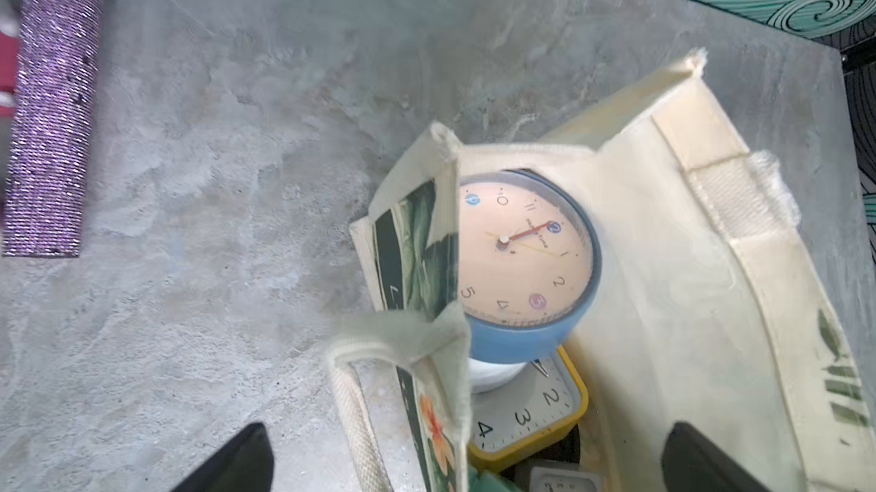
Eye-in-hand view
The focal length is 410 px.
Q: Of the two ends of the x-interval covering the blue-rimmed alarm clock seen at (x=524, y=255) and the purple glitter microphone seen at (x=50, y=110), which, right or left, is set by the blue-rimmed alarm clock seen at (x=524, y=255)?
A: right
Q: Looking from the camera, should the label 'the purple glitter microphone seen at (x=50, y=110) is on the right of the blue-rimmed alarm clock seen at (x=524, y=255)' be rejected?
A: yes
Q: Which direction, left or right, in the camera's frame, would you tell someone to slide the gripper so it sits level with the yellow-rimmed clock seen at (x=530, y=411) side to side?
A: right
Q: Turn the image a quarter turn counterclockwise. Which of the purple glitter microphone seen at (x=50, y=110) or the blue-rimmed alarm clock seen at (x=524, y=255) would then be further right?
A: the blue-rimmed alarm clock
